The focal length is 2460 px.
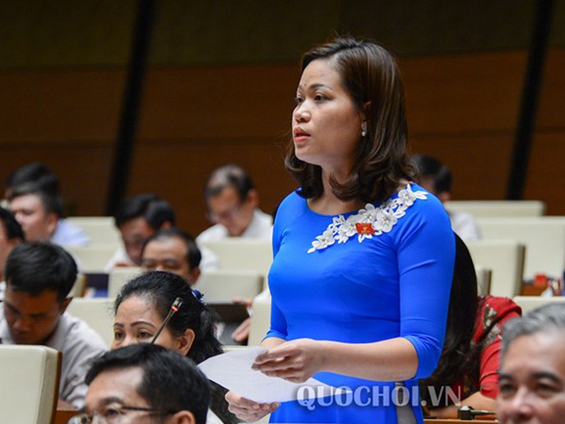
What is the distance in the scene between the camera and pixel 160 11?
15.5m

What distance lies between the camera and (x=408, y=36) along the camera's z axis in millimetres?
14355

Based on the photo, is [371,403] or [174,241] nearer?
[371,403]

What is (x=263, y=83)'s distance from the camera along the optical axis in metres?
15.1

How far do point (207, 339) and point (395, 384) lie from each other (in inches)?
45.7

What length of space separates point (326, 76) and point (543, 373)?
1215 millimetres

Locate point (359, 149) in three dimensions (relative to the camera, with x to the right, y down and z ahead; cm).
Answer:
(13, -10, 412)

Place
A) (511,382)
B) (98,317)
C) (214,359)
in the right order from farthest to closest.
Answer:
(98,317), (214,359), (511,382)

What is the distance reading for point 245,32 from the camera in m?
15.2

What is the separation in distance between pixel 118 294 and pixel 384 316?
1349 millimetres

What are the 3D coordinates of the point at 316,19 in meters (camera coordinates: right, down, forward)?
(0.20, -1.16, 14.81)

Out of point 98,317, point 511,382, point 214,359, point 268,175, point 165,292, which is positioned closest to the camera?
point 511,382

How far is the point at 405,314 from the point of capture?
3876 millimetres

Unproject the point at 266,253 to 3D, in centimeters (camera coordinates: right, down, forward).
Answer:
(-7, 18, 1061)

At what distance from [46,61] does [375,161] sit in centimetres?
1194

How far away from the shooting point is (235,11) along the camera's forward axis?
15.2 meters

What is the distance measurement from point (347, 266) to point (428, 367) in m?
0.21

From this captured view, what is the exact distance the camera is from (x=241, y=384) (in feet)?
12.7

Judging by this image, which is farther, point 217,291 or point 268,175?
point 268,175

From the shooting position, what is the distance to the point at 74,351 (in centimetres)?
725

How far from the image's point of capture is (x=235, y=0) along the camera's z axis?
598 inches

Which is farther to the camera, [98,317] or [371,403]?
[98,317]

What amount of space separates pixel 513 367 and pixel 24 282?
436cm
